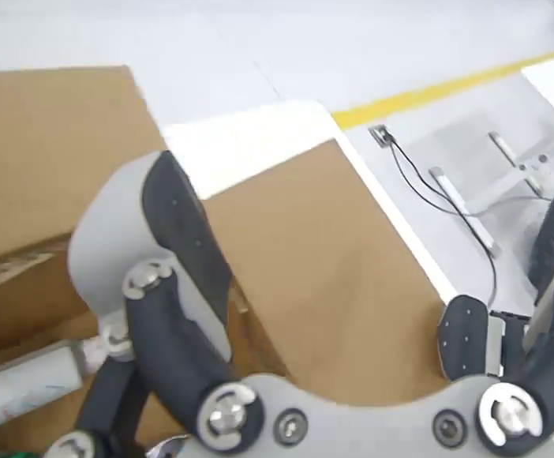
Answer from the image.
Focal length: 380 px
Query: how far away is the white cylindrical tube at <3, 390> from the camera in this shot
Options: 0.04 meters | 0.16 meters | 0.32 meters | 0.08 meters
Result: 0.32 meters
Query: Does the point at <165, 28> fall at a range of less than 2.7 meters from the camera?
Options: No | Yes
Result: Yes
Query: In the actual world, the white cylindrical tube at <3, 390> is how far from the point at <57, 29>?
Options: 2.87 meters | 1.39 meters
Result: 1.39 meters
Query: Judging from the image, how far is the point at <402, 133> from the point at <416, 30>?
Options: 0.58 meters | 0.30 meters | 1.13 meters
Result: 1.13 meters
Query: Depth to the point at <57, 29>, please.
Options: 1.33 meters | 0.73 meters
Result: 1.33 meters
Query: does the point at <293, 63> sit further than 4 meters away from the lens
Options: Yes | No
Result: No
